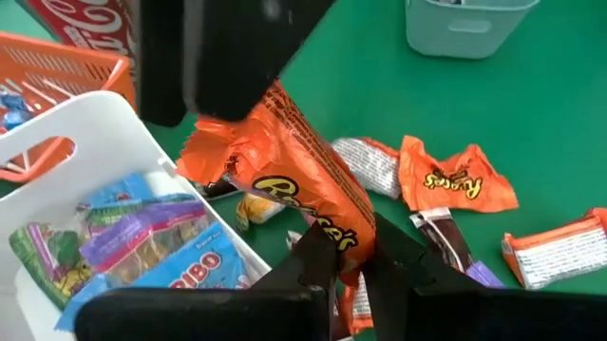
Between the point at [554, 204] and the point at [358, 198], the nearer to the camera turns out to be the point at [358, 198].
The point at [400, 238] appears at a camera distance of 80 millimetres.
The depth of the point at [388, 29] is 327 millimetres.
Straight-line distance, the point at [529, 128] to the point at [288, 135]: 267 millimetres.
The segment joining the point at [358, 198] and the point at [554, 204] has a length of 215 millimetres.
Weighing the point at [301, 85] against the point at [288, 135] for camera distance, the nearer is the point at [288, 135].
